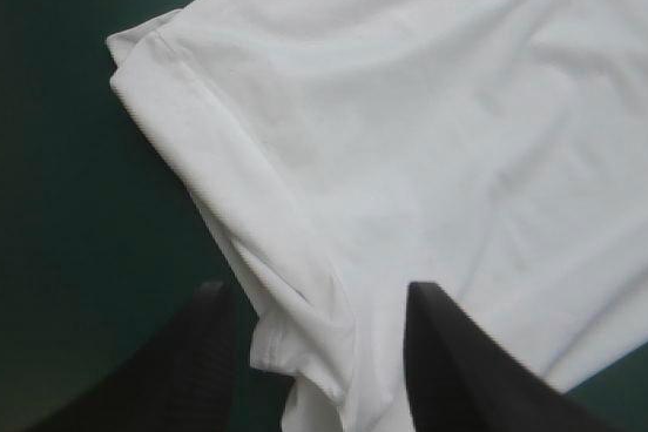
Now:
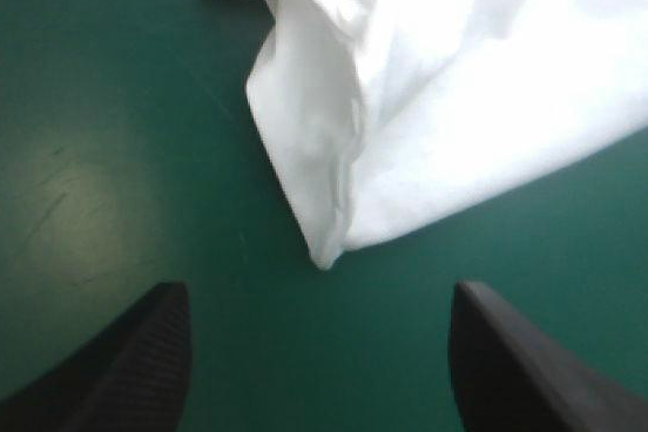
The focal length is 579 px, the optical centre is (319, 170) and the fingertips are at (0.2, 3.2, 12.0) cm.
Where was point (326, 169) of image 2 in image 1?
out of view
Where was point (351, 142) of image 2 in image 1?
out of view
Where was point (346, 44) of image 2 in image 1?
[335, 407]
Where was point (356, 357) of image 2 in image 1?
out of view
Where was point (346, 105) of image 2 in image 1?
out of view
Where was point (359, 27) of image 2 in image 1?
[341, 399]
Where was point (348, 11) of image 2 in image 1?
[335, 391]
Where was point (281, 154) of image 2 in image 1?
out of view
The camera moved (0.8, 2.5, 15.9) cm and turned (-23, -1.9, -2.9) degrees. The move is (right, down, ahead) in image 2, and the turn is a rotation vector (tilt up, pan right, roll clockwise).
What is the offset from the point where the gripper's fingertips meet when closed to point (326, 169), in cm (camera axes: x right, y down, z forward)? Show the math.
Match in image 1: out of view, so can't triangulate
Depth by eye ≈ 16.2 cm
Right of the camera = (x - centre x) * depth / focal length = (326 - 319) * 16.2 / 579 = 0.2 cm
Down from the camera = (y - centre y) * depth / focal length = (169 - 170) * 16.2 / 579 = 0.0 cm
From the fingertips = (right, down, depth) - fingertips = (0.2, 0.0, 16.2) - (0.2, 3.2, 12.0) = (0.0, -3.2, 4.2) cm
Between the fingers? no
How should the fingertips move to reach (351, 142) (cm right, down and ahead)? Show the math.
Match in image 1: out of view, so can't triangulate
Depth by eye ≈ 14.6 cm
Right of the camera = (x - centre x) * depth / focal length = (351 - 319) * 14.6 / 579 = 0.8 cm
Down from the camera = (y - centre y) * depth / focal length = (142 - 170) * 14.6 / 579 = -0.7 cm
From the fingertips = (right, down, depth) - fingertips = (0.8, -0.7, 14.6) - (0.2, 3.2, 12.0) = (0.6, -3.9, 2.6) cm
Between the fingers? no
